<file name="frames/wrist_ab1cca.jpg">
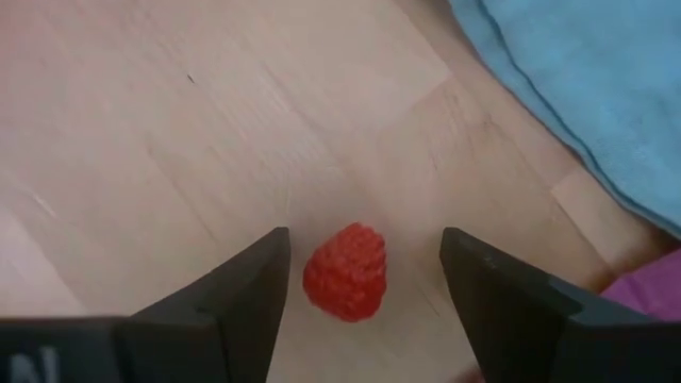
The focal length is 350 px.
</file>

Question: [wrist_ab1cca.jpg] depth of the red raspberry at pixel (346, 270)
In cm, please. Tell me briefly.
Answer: Somewhere near 8.6 centimetres.

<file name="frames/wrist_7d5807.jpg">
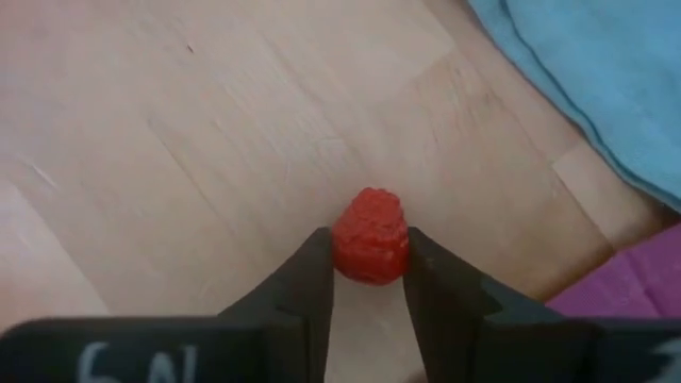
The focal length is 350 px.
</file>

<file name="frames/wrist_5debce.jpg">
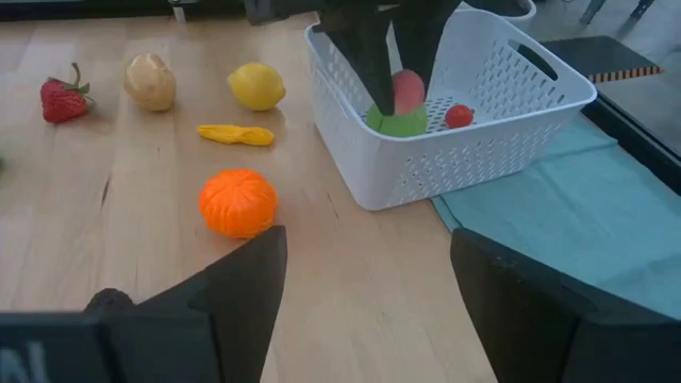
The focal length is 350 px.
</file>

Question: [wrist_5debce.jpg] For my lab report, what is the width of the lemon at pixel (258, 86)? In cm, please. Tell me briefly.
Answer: 4.7 centimetres

